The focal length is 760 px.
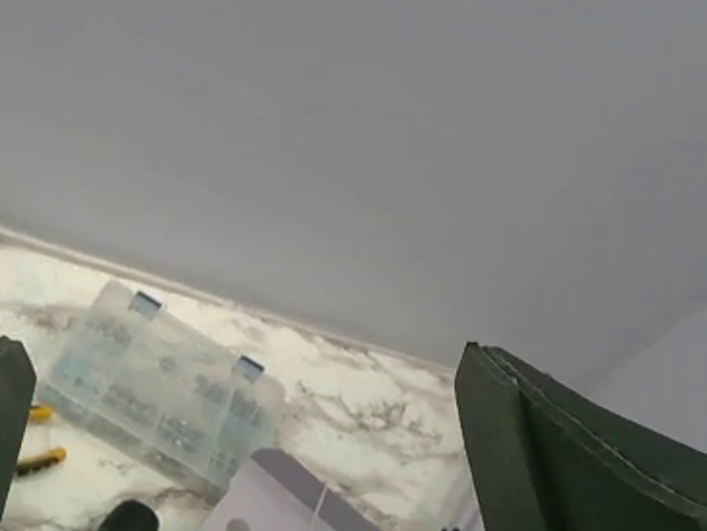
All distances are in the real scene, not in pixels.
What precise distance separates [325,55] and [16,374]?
1.819 ft

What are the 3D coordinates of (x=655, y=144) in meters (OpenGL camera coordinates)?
(0.306, 0.123, -0.808)

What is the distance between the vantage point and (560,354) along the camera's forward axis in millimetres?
1062

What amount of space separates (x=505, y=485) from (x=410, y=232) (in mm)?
711

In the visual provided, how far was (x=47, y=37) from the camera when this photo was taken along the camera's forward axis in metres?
0.590

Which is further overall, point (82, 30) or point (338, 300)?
point (338, 300)

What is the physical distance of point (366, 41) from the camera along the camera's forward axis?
65.4cm

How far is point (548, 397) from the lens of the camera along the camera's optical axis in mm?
114

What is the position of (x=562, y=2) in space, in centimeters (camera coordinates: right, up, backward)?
(17.6, 22.3, -66.4)

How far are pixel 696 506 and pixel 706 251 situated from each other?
0.958 meters

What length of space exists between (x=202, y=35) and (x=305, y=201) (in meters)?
0.212

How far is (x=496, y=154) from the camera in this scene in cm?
77.4

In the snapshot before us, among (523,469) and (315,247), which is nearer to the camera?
(523,469)

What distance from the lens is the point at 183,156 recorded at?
2.302ft

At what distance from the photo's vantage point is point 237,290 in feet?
2.781

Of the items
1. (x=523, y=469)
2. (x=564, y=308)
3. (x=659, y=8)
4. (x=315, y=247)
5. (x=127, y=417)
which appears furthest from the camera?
(x=564, y=308)

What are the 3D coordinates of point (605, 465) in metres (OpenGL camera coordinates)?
(0.029, -0.023, -0.091)

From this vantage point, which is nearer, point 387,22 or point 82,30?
point 82,30

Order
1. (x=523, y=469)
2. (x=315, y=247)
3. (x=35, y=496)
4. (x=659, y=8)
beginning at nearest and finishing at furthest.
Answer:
1. (x=523, y=469)
2. (x=35, y=496)
3. (x=659, y=8)
4. (x=315, y=247)

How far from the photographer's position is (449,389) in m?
0.983

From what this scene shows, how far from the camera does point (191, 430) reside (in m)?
0.650

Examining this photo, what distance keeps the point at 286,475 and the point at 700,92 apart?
0.535 metres

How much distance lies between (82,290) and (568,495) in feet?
2.258
